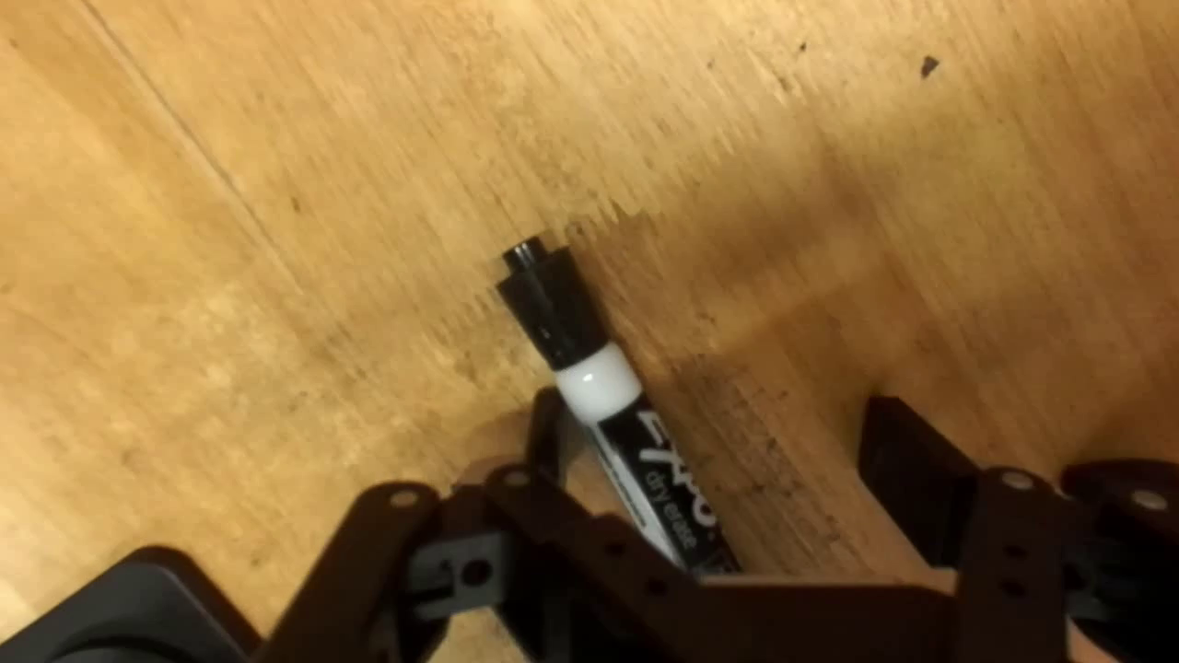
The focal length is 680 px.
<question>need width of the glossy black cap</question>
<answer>0.016 meters</answer>
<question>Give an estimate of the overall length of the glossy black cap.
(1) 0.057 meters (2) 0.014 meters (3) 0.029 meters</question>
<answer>(3) 0.029 meters</answer>
